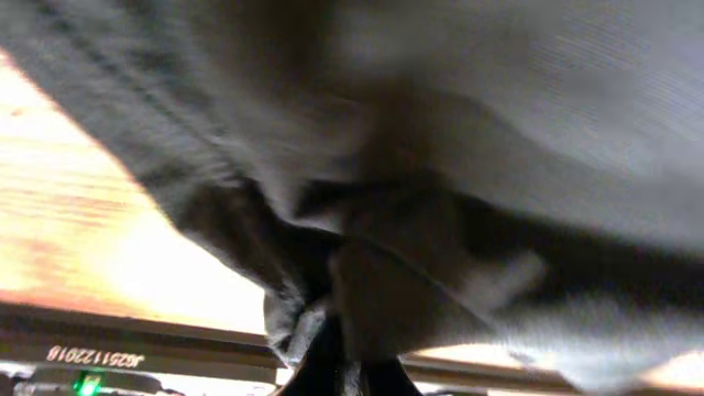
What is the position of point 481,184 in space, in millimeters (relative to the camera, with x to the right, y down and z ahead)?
(34, -4, 95)

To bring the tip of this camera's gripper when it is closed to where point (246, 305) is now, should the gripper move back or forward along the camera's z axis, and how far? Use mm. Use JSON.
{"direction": "forward", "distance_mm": 84}

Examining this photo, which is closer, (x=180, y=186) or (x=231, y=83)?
(x=231, y=83)

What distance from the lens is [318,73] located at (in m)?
0.071

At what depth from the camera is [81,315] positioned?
7.91 inches

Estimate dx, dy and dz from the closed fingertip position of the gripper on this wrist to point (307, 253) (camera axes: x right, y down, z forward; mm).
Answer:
(-13, -17, 15)

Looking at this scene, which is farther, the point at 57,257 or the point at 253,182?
the point at 57,257

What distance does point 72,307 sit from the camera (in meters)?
0.200

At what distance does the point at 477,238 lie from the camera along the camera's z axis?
106 mm

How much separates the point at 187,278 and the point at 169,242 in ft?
0.110

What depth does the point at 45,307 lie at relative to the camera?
20.1cm

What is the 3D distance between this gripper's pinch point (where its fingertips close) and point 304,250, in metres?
0.028

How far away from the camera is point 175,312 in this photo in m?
0.198

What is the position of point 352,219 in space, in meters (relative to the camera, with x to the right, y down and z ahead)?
(0.000, 0.006, 0.100)

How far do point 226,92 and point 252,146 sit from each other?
1.5 centimetres

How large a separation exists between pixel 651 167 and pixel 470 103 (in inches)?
1.99

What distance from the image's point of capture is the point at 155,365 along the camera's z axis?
201 mm

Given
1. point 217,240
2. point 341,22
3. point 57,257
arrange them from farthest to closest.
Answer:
point 57,257
point 217,240
point 341,22

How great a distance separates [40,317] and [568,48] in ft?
0.865

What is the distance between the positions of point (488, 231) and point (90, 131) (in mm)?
109

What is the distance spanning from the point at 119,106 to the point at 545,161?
4.00 inches

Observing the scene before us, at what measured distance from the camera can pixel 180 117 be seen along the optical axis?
0.083 m

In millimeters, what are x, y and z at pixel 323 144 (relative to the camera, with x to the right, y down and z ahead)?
(-7, -13, 86)

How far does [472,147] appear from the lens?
0.282ft

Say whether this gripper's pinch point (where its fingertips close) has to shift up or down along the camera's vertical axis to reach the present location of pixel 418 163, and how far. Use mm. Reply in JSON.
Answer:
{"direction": "up", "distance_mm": 43}

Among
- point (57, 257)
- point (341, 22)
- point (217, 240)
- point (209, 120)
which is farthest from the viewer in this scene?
point (57, 257)
